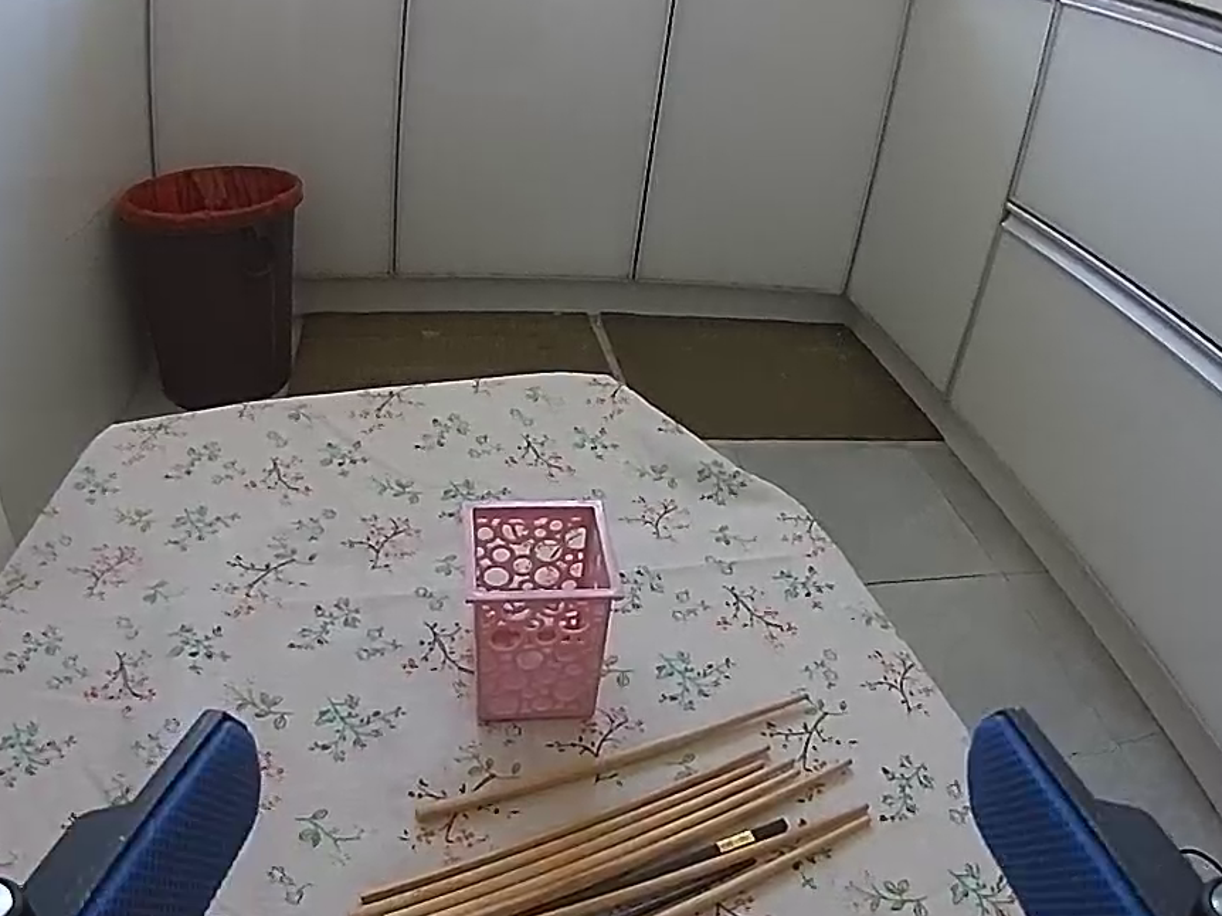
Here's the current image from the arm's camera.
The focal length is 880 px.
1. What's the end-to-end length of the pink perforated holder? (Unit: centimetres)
Approximately 12.2 centimetres.
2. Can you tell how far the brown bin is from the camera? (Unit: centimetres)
The brown bin sits about 103.9 centimetres away.
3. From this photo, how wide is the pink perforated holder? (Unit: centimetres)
Approximately 6.9 centimetres.
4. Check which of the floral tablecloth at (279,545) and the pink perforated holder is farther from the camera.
The floral tablecloth is more distant.
